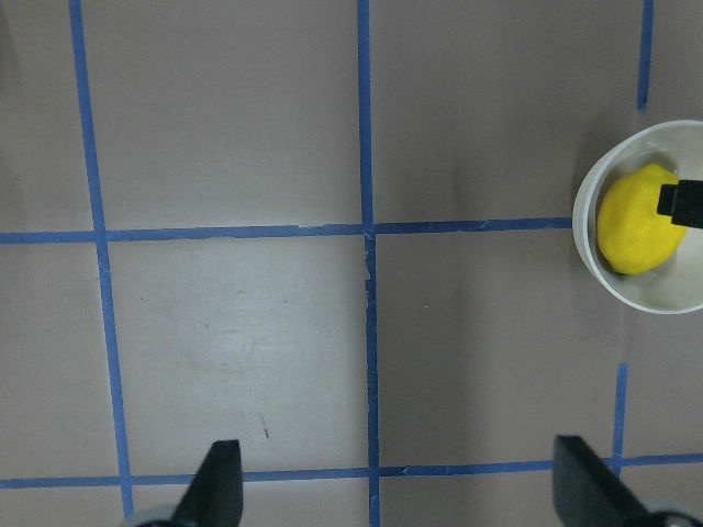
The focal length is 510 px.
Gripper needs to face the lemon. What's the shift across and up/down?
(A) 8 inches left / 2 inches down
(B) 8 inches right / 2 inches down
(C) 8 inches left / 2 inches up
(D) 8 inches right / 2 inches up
(D) 8 inches right / 2 inches up
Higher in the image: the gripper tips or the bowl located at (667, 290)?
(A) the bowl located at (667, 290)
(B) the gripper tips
(A) the bowl located at (667, 290)
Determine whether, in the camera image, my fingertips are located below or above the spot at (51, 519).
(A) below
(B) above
(B) above
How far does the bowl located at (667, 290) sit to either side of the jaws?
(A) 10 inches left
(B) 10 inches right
(B) 10 inches right
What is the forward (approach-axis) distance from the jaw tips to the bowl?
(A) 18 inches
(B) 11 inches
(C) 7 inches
(B) 11 inches
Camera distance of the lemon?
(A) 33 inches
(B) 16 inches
(B) 16 inches
